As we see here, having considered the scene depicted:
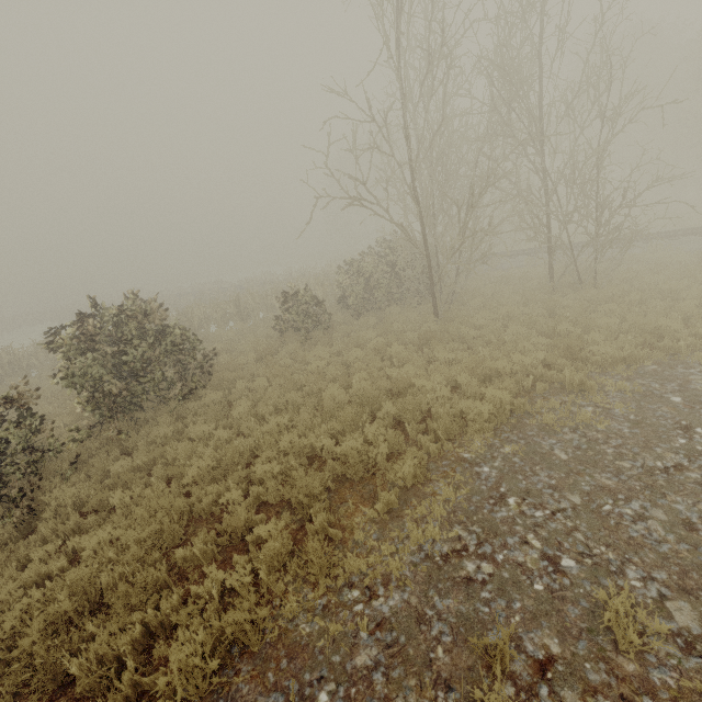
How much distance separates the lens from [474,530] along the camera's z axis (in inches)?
189

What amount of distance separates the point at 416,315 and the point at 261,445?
8.54 meters

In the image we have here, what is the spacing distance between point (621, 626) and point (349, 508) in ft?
11.4

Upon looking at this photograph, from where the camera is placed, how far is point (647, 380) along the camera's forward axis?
24.3ft

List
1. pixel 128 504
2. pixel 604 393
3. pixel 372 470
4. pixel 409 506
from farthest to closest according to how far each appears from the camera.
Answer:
pixel 604 393 > pixel 128 504 > pixel 372 470 > pixel 409 506

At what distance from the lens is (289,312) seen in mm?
13719

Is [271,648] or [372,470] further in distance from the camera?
[372,470]

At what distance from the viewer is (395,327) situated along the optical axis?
12.9 m

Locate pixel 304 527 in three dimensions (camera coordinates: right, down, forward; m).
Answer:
(-0.72, 2.71, 5.41)

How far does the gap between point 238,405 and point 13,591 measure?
17.1 ft

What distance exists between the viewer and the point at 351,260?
15945mm

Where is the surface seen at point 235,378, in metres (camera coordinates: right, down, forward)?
(-3.77, 0.91, 11.45)

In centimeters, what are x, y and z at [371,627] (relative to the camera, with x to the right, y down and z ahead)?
(22, 306, 388)

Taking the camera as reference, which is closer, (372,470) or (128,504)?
(372,470)

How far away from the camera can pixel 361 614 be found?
4.03m

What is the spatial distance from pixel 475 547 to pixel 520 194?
13.0 m

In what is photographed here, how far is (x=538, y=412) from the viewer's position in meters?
7.04

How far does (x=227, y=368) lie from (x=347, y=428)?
6.49m

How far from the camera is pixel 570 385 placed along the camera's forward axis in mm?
7566

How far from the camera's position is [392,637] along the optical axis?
375 centimetres

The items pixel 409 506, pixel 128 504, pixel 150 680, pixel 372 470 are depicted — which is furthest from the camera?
pixel 128 504

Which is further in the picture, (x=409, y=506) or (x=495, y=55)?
(x=495, y=55)
